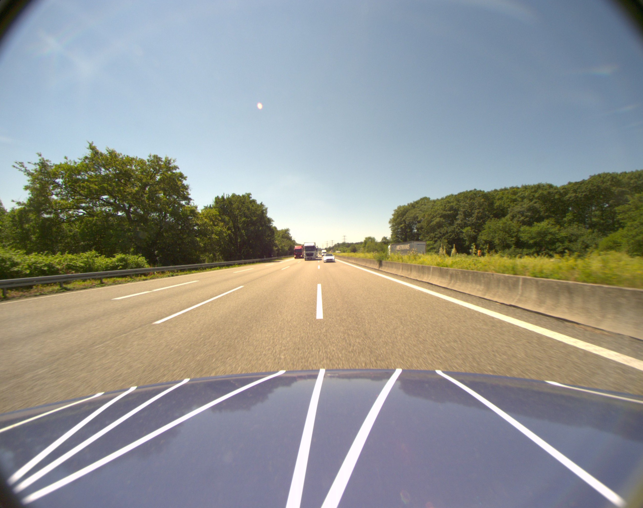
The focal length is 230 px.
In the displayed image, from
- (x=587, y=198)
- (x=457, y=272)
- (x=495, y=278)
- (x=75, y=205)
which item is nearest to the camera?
(x=495, y=278)

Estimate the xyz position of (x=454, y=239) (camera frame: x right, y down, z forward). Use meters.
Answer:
(44.22, -5.65, 75.62)

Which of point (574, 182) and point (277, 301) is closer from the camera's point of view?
point (277, 301)

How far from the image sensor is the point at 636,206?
30.2m

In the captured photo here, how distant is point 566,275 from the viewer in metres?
5.00

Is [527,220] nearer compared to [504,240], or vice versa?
[504,240]

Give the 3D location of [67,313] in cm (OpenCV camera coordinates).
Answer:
(-791, 176, 700)

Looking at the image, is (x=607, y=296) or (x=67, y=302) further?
(x=67, y=302)

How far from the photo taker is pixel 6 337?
495cm

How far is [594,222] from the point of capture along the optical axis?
74.6 meters

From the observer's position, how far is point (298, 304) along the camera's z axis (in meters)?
7.39

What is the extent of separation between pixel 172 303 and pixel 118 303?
2274 mm

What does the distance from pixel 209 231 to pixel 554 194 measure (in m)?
103

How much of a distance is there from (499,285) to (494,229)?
75528 mm

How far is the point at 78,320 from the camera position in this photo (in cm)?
622

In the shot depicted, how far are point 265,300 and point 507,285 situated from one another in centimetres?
736

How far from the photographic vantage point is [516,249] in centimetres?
6092

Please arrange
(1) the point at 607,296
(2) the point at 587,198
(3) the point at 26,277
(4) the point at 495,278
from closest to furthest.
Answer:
(1) the point at 607,296 < (4) the point at 495,278 < (3) the point at 26,277 < (2) the point at 587,198

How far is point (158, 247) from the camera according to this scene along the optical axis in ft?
87.7

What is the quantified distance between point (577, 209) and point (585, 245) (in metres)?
24.4

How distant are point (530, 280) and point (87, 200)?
142ft

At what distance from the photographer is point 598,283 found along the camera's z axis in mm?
4475

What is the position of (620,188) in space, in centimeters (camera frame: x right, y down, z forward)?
(9343, -2134, 7099)
